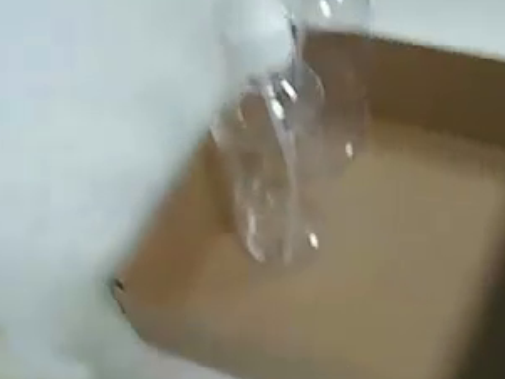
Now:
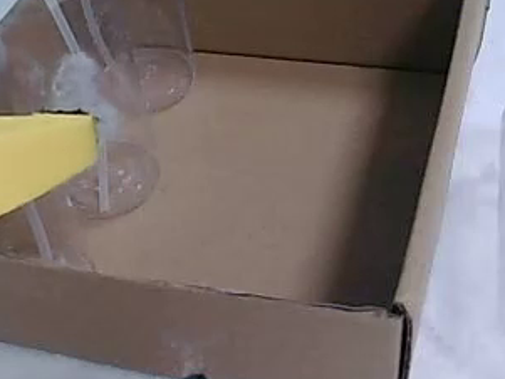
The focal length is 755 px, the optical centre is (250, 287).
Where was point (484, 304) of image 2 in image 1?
out of view
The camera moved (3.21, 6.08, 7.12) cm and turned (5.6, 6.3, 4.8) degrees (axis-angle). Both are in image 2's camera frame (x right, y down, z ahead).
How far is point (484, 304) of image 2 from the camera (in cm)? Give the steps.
In image 1: out of view, so can't triangulate
Depth by eye ~ 25.5 cm
